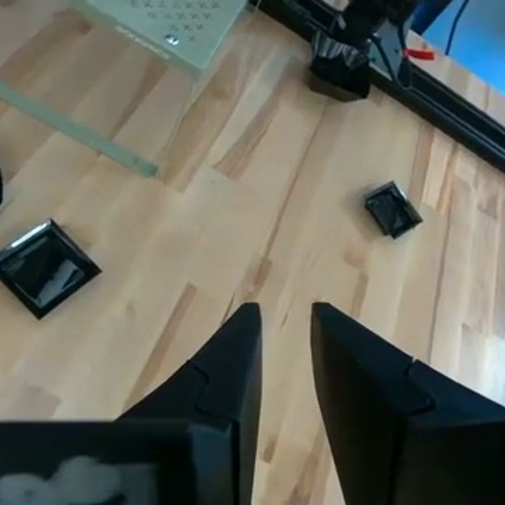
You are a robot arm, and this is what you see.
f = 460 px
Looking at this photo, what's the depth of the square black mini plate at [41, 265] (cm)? 36
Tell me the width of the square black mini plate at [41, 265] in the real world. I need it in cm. 6
